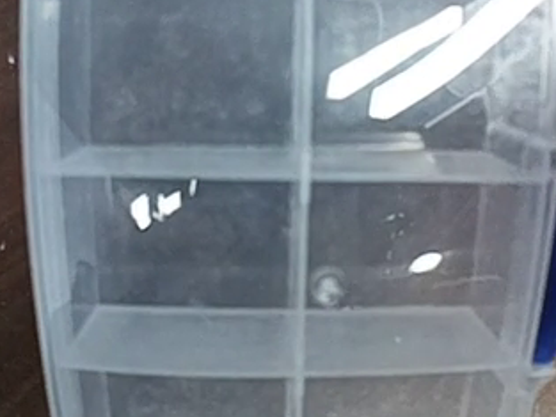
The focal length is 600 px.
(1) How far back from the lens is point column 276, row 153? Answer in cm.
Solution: approx. 7.0cm
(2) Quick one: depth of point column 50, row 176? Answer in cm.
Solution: approx. 6.7cm
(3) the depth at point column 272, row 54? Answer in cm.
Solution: approx. 6.9cm
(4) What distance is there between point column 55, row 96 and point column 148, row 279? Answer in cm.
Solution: approx. 2.7cm
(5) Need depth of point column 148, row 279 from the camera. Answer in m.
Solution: approx. 0.077m
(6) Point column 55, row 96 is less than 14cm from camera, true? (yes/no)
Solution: yes
